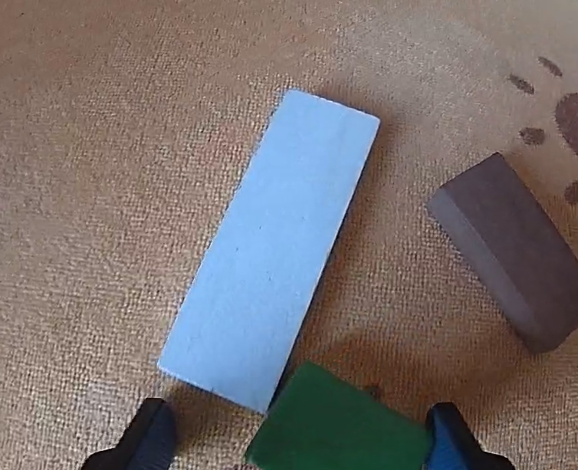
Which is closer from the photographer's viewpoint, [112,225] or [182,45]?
[112,225]

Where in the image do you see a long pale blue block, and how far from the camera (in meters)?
[274, 248], 0.122 meters

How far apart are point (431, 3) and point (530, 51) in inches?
1.89

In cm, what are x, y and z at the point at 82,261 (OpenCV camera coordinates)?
(-6.2, 0.7, 13.2)

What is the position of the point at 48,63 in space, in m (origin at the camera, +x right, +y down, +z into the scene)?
(-0.092, -0.068, 0.157)

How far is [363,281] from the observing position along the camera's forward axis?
13.6 centimetres

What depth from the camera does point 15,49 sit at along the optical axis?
160 millimetres

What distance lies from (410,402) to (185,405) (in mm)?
63

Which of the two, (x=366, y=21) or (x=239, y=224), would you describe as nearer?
(x=239, y=224)

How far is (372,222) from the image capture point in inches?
5.60

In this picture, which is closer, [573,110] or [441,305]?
[441,305]

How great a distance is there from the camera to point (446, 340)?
0.430 ft

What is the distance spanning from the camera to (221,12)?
0.554 feet

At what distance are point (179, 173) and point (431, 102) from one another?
9.1 cm

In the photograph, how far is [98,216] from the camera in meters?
0.137

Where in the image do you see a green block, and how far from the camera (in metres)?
(340, 445), 0.100 metres

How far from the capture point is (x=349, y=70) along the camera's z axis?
163 mm

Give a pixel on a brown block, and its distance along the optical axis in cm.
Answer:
[515,248], 12.9 cm

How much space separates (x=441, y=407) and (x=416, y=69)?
4.74 inches

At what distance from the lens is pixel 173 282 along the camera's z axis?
13.1 cm
